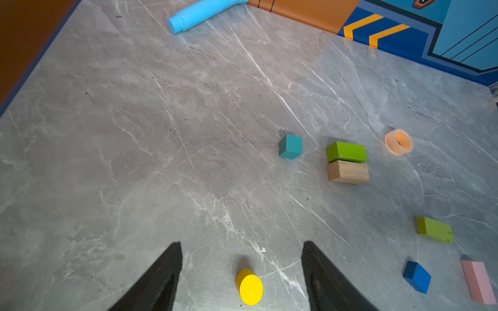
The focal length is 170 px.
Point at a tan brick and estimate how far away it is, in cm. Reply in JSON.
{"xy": [348, 172], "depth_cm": 30.1}
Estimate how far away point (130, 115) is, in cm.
28.5
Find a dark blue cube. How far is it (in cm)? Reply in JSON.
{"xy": [417, 276], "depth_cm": 28.2}
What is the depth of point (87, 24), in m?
0.324
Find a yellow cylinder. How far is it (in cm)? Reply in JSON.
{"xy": [249, 286], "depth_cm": 21.6}
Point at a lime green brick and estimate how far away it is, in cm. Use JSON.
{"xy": [346, 152], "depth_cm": 31.4}
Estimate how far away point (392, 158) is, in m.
0.372
